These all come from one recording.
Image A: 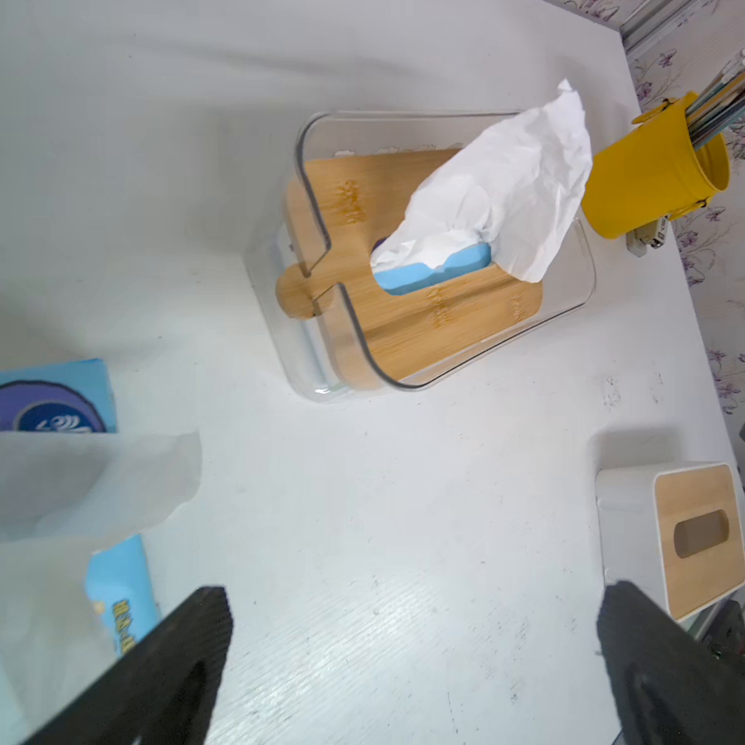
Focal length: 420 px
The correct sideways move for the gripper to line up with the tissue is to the right.
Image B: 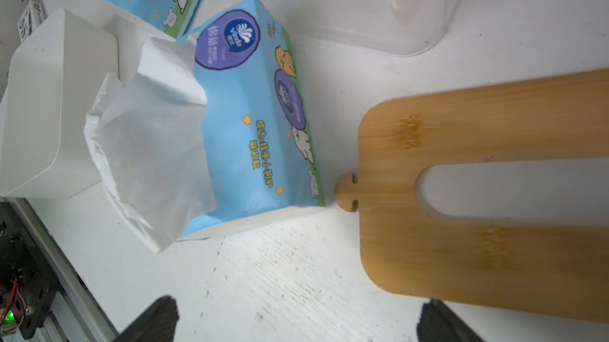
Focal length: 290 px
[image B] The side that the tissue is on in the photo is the left.
